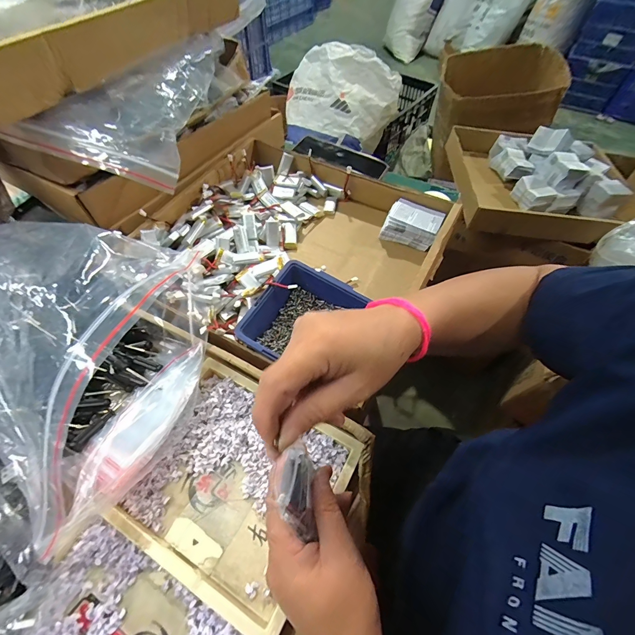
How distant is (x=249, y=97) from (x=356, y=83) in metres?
0.749

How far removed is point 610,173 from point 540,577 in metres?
0.947

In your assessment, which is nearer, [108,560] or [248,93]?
[108,560]

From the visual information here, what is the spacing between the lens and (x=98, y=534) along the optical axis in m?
0.283

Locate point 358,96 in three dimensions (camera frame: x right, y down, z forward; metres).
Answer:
(0.143, -0.770, 1.134)

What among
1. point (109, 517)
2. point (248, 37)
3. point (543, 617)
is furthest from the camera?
point (248, 37)

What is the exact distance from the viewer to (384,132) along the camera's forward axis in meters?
1.392

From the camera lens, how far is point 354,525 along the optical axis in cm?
26.9

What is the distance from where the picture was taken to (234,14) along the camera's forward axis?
0.480m

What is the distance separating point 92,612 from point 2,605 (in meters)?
0.063

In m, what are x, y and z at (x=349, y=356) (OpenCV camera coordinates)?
(0.019, 0.023, 0.191)

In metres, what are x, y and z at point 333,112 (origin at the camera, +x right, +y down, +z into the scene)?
(0.056, -0.703, 1.116)

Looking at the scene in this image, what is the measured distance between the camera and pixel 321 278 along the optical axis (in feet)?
1.277

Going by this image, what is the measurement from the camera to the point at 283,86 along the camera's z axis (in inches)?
60.47

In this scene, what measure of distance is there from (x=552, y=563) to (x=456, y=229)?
732 mm

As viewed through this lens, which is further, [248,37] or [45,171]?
[248,37]

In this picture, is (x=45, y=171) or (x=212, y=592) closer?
(x=212, y=592)

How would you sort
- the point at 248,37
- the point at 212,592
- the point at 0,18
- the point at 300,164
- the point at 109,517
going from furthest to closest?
the point at 248,37, the point at 300,164, the point at 0,18, the point at 109,517, the point at 212,592

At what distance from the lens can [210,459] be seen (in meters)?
0.323

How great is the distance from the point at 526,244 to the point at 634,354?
617 mm

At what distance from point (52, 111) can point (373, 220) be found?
0.436 m

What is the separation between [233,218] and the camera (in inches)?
19.62

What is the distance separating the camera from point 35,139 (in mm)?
344
